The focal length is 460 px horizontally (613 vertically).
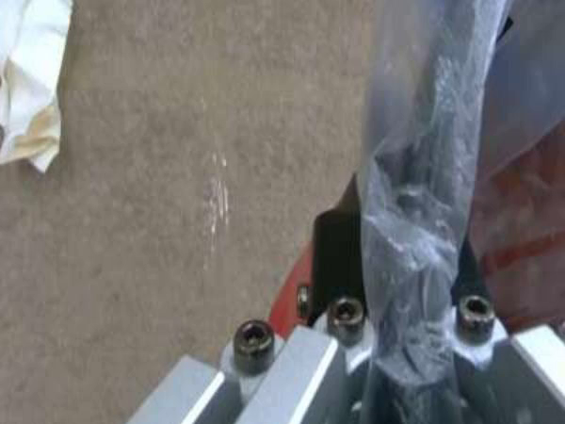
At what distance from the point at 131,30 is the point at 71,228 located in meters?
0.210

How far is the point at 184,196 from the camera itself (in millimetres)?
505

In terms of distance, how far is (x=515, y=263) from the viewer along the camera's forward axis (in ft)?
0.671

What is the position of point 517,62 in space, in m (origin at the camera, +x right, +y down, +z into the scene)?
(0.083, -0.039, 0.152)

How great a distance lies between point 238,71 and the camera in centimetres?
58.8

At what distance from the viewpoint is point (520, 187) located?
19.1 cm

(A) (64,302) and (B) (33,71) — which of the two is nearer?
(A) (64,302)

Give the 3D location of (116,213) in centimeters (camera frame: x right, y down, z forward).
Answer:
(-16.3, 0.1, 48.2)

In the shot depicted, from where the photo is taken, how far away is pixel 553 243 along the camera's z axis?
0.632ft

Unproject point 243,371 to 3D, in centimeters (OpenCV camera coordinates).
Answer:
(-0.7, 2.3, 9.2)

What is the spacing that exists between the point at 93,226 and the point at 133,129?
0.315 ft

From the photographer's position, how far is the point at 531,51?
148mm

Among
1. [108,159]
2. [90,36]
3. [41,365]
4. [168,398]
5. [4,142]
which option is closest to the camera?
[168,398]

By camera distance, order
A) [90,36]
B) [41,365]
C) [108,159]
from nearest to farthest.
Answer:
1. [41,365]
2. [108,159]
3. [90,36]

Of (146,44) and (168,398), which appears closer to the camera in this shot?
(168,398)

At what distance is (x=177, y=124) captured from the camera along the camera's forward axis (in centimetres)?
53.9

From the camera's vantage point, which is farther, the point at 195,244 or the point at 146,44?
the point at 146,44

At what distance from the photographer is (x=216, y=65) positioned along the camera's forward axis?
23.02 inches

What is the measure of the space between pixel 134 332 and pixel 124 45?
26.8 cm

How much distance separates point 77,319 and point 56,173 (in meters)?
0.120

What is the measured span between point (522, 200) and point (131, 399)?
347 millimetres

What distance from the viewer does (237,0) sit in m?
0.638

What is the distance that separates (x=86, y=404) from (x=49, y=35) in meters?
0.290
